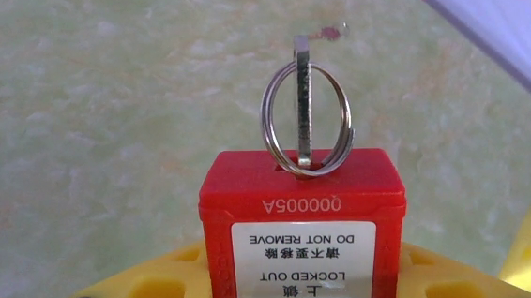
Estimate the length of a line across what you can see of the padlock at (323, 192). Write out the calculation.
True span ≈ 3.7 cm
Edge pixels: (200, 192), (404, 192)
Span in pixels = 404 - 200 = 204 px
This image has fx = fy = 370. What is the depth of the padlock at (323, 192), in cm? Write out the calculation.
Depth = focal length · true span / span in pixels = 370 · 3.7 / 204 = 6.7 cm
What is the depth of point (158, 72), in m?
0.37
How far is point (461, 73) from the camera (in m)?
0.53
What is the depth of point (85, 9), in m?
0.39
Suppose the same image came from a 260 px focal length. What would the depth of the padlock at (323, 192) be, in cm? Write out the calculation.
Depth = focal length · true span / span in pixels = 260 · 3.7 / 204 = 4.7 cm
